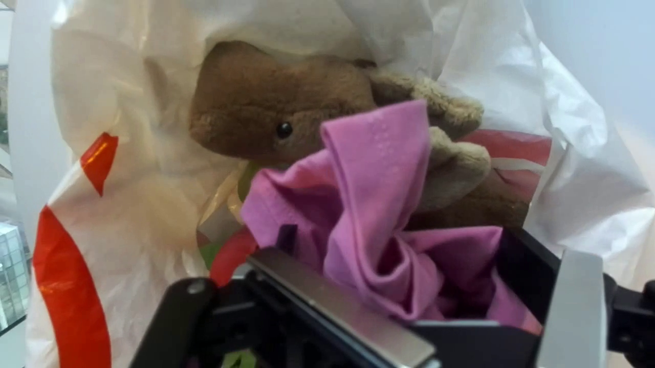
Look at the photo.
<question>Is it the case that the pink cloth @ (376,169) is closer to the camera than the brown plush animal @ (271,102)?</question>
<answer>yes</answer>
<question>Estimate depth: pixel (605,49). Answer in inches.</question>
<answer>7.8 inches</answer>
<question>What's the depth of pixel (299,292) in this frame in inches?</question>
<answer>3.7 inches</answer>
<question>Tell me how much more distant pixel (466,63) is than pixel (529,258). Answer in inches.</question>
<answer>2.0 inches</answer>
